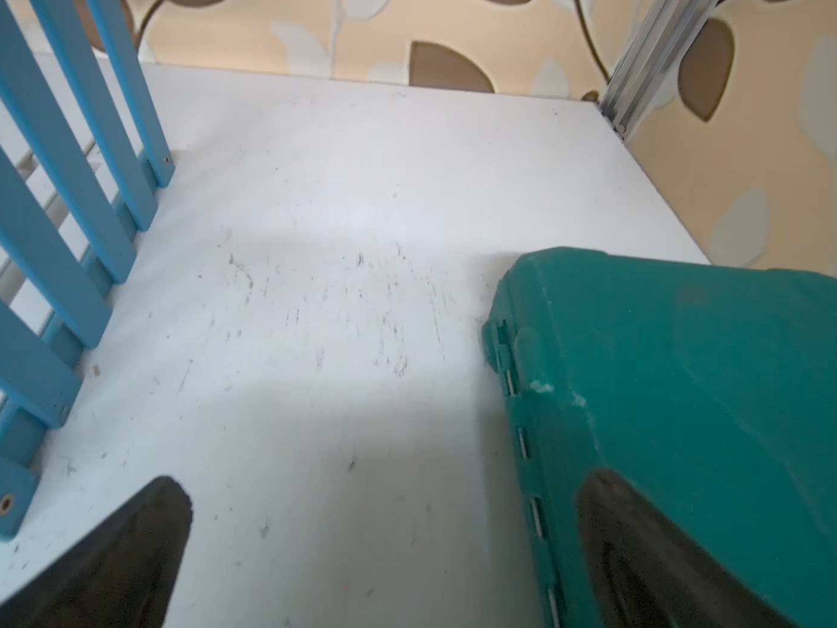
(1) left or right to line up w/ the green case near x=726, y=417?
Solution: right
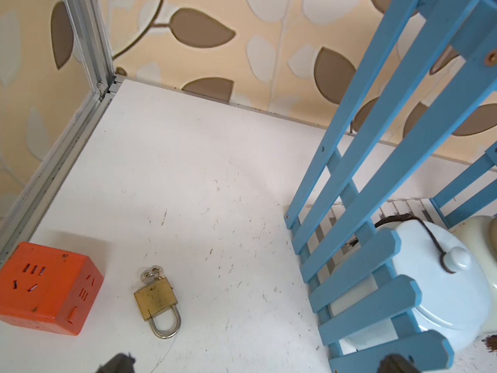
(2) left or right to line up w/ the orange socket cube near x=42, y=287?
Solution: left
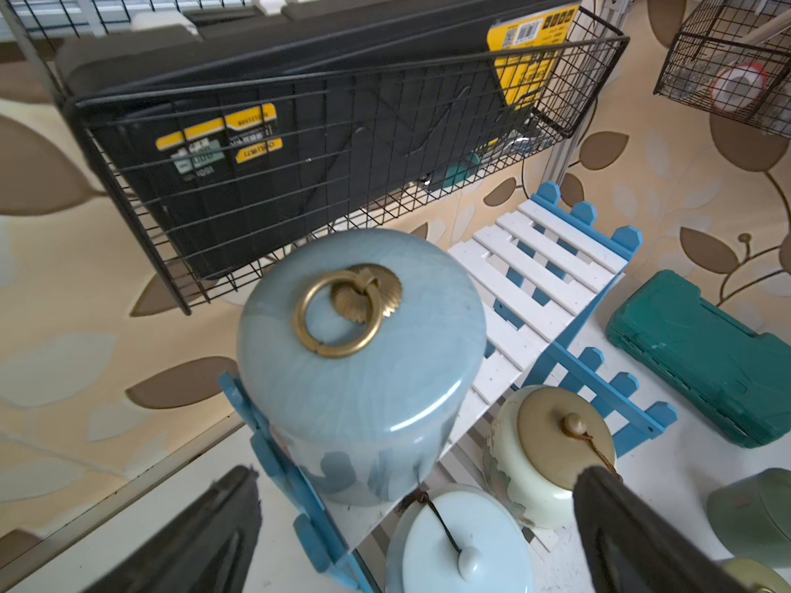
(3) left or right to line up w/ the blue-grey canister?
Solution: left
